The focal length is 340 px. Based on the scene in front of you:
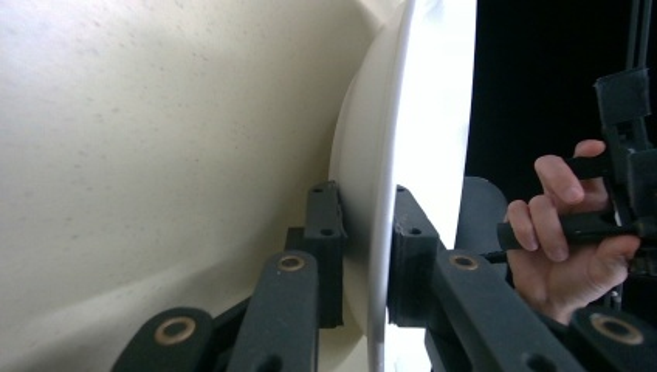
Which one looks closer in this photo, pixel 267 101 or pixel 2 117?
pixel 2 117

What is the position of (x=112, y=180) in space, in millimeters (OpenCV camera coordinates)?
(-42, -1, 66)

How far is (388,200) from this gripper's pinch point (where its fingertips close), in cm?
3.9

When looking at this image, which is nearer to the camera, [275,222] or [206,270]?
[206,270]

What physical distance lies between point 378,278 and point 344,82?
4.43 inches

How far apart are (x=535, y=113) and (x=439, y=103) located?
80.0 centimetres

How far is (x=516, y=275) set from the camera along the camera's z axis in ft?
0.943

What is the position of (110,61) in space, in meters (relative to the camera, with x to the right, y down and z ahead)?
(-0.042, -0.024, 0.065)

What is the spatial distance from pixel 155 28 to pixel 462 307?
8.3 centimetres

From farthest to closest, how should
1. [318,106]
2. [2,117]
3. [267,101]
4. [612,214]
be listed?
[612,214]
[318,106]
[267,101]
[2,117]

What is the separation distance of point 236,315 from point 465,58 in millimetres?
195

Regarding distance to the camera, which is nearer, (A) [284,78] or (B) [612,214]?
(A) [284,78]

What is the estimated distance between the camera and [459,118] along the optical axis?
216 millimetres

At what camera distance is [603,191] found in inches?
9.74

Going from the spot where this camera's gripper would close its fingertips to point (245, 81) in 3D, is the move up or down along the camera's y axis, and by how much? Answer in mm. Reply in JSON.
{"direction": "up", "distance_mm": 39}

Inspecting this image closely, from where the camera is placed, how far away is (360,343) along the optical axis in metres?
0.191

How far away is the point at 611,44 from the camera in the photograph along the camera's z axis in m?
0.786

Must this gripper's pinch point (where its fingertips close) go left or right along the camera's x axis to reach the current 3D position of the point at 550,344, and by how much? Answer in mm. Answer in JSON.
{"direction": "right", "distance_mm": 21}

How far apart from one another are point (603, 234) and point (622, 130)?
7.3 cm

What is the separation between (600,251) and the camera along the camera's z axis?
0.228 meters

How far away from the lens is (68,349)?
0.060m

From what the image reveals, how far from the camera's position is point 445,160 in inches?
8.69

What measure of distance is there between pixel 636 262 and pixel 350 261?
234 mm

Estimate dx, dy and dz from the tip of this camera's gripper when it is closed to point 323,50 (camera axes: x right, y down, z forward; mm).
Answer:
(-12, -65, 28)

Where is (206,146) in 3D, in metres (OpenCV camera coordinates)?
(-0.032, -0.010, 0.088)

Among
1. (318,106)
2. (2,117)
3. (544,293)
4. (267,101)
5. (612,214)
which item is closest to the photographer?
(2,117)

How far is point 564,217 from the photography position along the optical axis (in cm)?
25.4
